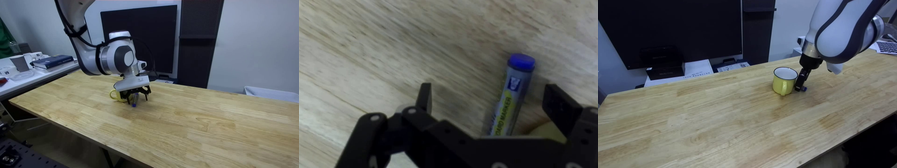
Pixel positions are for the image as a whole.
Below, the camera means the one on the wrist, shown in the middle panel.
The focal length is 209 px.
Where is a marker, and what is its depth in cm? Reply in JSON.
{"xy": [514, 92], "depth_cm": 14.5}
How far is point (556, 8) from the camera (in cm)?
13.9
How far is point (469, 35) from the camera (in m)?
0.151
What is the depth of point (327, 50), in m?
0.166
